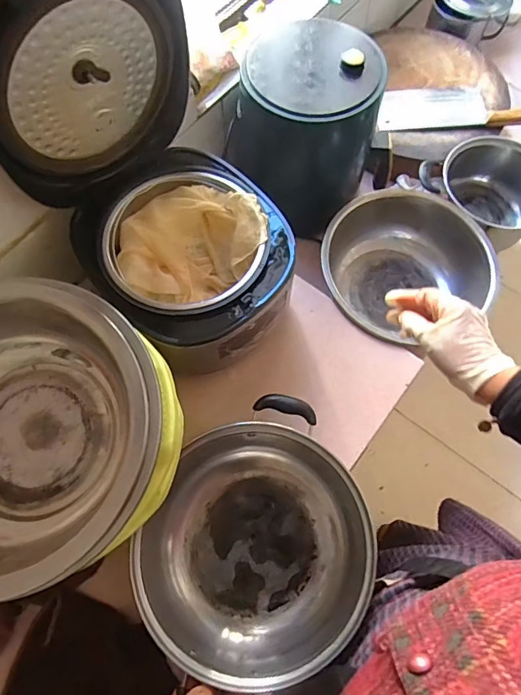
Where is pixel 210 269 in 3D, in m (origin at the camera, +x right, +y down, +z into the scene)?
(-0.065, -0.101, 0.584)

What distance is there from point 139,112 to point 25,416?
376 mm

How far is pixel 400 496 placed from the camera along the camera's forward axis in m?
1.271

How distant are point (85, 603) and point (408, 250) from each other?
73.6 cm

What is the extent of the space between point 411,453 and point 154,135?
3.588 feet

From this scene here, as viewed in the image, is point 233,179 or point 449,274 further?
point 449,274

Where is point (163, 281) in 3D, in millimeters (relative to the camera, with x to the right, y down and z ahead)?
(-119, -81, 558)

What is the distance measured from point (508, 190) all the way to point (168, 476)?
84.5cm

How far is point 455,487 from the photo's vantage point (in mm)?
1253

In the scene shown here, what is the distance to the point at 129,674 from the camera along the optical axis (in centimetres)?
52.5

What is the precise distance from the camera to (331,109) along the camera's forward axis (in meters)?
0.655

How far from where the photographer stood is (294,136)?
0.667 metres

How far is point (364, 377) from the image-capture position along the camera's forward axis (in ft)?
2.162

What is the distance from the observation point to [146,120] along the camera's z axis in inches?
21.41

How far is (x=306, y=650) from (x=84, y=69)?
0.642 m

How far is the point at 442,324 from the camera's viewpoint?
1.556 ft

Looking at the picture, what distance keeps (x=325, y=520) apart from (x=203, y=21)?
756 mm

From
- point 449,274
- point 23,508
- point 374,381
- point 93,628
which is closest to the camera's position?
point 23,508

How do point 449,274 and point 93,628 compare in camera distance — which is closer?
point 93,628

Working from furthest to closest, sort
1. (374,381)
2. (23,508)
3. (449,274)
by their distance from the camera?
(449,274), (374,381), (23,508)

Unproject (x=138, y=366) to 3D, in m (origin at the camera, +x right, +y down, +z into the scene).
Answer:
(-0.120, 0.018, 0.444)

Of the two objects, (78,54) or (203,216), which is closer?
(78,54)

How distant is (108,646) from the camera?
0.531 metres
